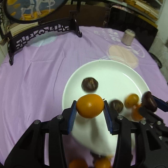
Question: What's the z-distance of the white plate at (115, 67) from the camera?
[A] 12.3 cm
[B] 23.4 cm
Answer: [B] 23.4 cm

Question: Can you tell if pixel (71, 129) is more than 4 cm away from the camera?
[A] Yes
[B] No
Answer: [A] Yes

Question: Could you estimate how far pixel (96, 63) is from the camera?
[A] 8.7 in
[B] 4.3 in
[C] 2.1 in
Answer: [A] 8.7 in

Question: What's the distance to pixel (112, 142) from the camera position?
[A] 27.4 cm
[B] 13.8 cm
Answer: [B] 13.8 cm

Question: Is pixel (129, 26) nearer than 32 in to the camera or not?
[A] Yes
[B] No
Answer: [B] No

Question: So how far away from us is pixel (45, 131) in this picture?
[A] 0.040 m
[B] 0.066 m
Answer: [B] 0.066 m

